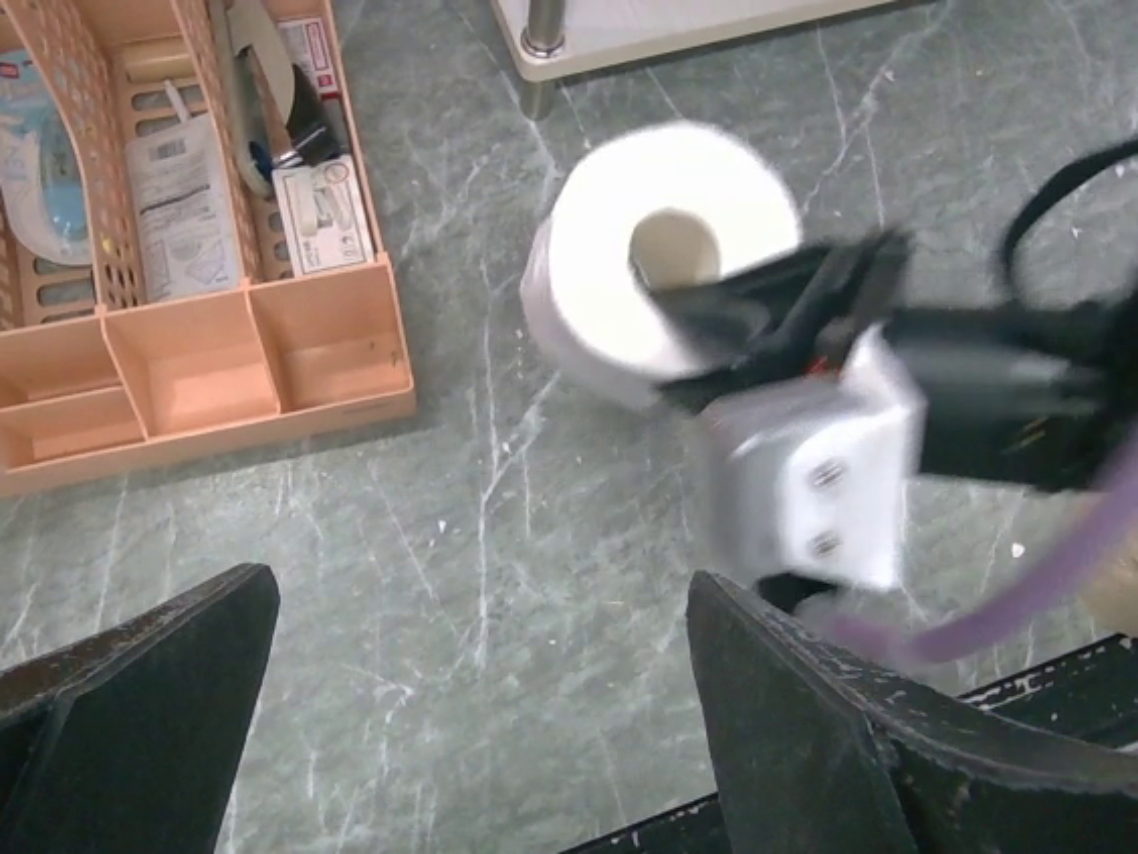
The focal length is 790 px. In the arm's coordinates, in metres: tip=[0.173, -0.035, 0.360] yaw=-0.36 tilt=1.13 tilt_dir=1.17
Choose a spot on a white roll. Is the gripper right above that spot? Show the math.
White roll: at (676, 200)
Going straight down, the gripper lands at: (470, 668)
Error right in the image ~ 0.075 m
Error up in the image ~ 0.176 m
Image right, in the arm's axes = (cos(yaw), sin(yaw)) = (cos(-0.36), sin(-0.36)) = (0.936, -0.352)
Image up, in the arm's axes = (-sin(yaw), cos(yaw)) = (0.352, 0.936)
Move = error right * image right + error up * image up = 0.075 * (0.936, -0.352) + 0.176 * (0.352, 0.936) = (0.132, 0.138) m
Goal = tip + move = (0.173, -0.035) + (0.132, 0.138) = (0.305, 0.103) m
Distance to move = sqrt(0.132**2 + 0.138**2) = 0.191 m
Lined up (within 0.02 m)? 0.191 >= 0.02, so no
